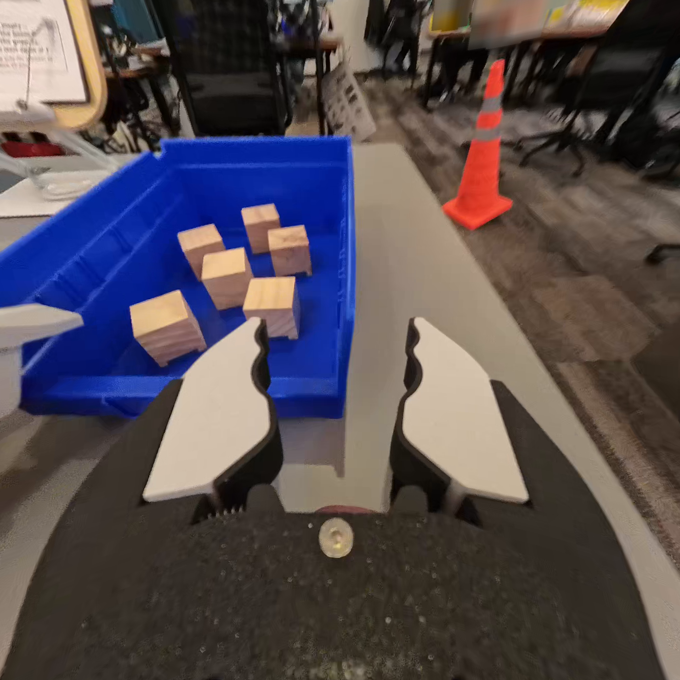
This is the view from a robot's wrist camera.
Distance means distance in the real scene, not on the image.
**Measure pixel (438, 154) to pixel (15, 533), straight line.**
3.13 m

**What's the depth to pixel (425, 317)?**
0.27 m

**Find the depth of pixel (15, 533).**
0.17 m

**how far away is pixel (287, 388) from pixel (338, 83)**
2.44 m

